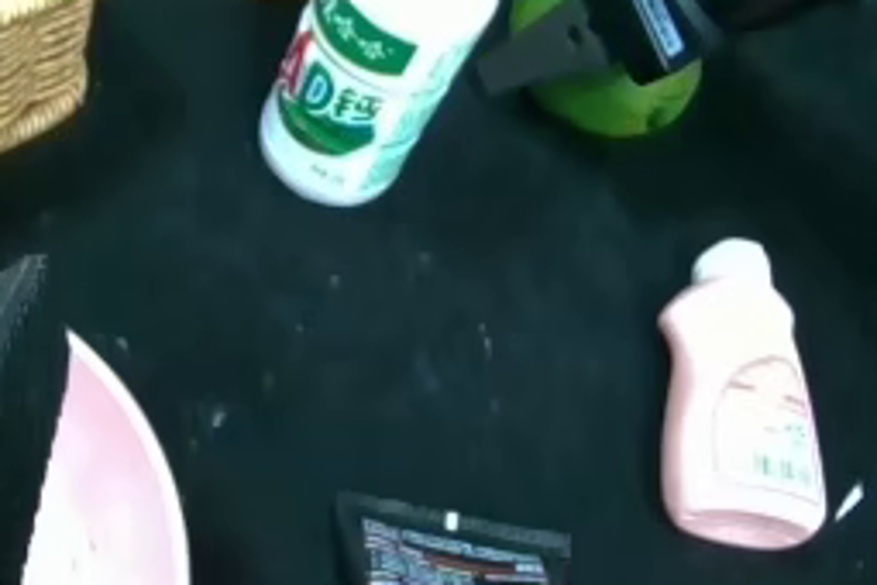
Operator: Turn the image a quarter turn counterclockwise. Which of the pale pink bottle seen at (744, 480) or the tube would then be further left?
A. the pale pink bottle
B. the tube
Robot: A
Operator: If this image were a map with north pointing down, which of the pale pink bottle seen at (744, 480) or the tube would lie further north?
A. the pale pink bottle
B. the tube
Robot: B
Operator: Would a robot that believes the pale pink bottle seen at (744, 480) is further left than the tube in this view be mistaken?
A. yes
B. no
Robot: A
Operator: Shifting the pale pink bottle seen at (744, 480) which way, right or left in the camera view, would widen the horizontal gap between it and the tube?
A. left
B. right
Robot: B
